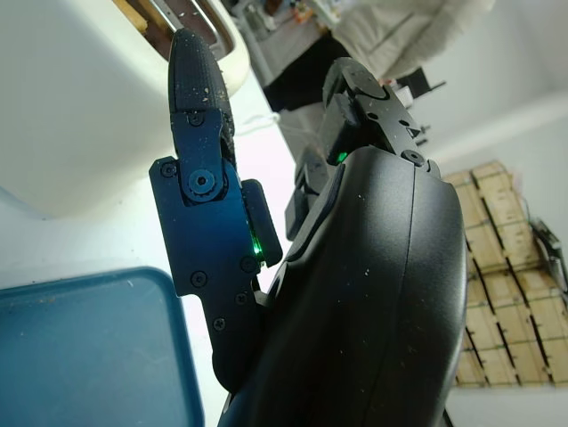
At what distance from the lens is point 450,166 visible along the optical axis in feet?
10.424

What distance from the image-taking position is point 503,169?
285.7cm

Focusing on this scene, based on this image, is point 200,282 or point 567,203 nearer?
point 200,282

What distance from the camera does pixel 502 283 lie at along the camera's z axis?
2.790 metres

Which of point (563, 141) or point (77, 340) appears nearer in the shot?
point (77, 340)

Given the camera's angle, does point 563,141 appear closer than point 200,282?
No

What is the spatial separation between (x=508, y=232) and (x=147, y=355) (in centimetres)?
354.3

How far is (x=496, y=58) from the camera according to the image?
2978 millimetres

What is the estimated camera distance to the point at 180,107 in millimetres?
74

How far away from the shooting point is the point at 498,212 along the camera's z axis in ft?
9.345

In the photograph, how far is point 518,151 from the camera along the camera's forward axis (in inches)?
113.73

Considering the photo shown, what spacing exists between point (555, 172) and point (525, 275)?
109.8 centimetres

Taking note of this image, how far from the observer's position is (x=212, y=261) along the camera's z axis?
0.070 meters

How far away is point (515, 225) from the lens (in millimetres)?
2779

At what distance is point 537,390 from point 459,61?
3.619 m

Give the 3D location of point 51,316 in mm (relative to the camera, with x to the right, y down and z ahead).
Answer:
(-154, 68, 170)

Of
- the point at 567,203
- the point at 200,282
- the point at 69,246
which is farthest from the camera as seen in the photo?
the point at 567,203

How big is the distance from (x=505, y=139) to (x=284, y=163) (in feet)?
11.445

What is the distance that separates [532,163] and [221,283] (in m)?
3.840

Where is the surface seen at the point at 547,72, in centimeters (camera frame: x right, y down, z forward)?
(279.6, -148.8, 278.9)

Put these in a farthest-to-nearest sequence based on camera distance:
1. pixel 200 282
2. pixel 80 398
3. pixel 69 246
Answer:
pixel 69 246, pixel 80 398, pixel 200 282

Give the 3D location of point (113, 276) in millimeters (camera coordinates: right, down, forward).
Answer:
(-137, 51, 210)

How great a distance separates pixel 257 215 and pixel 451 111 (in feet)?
12.807
